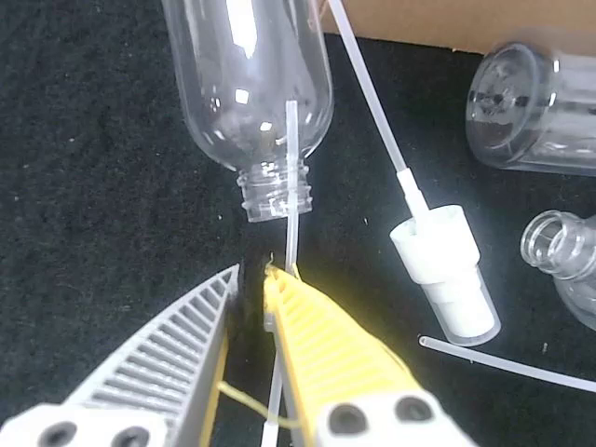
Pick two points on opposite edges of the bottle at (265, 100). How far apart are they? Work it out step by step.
True size ≈ 4.3 cm
Edge pixels: (184, 116), (332, 88)
Apparent size = sqrt((332 - 184)^2 + (116 - 88)^2) = 151 px
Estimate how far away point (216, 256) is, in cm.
14.4
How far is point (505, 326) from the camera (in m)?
0.151
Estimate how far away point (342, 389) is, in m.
0.087
